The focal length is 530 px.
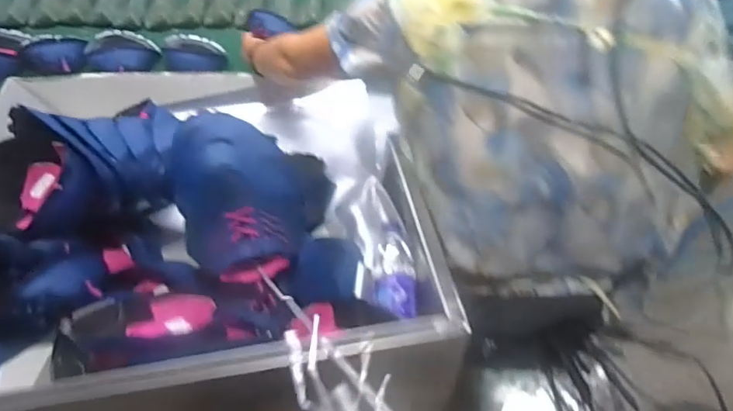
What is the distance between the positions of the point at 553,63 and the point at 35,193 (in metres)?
0.67

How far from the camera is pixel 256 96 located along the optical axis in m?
1.12

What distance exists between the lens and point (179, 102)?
3.505 ft

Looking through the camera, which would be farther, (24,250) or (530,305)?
(530,305)

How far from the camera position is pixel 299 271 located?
0.72 metres

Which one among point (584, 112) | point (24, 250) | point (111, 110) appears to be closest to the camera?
point (584, 112)

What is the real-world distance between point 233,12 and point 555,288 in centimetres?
112.5

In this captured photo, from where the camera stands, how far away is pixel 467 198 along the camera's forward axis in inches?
25.76

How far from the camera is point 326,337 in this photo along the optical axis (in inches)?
21.55

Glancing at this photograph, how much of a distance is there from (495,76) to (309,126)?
0.58 meters

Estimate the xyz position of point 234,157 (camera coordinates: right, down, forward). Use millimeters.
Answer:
(-166, -60, 664)

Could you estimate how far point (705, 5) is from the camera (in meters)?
0.61

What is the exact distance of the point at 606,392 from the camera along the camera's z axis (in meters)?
0.78

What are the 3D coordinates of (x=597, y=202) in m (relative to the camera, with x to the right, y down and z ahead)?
(0.282, -0.004, 0.640)

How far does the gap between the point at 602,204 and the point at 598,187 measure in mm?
26

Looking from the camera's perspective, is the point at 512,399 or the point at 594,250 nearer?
the point at 594,250

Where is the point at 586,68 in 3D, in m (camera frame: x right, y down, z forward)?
(0.240, -0.150, 0.572)

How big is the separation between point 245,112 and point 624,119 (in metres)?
0.75

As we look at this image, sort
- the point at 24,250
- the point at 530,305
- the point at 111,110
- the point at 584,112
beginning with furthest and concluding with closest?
1. the point at 111,110
2. the point at 530,305
3. the point at 24,250
4. the point at 584,112

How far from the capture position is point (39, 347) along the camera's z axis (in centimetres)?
75.4

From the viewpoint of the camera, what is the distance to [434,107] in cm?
64.9

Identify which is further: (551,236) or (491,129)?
(551,236)

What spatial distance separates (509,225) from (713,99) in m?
0.27
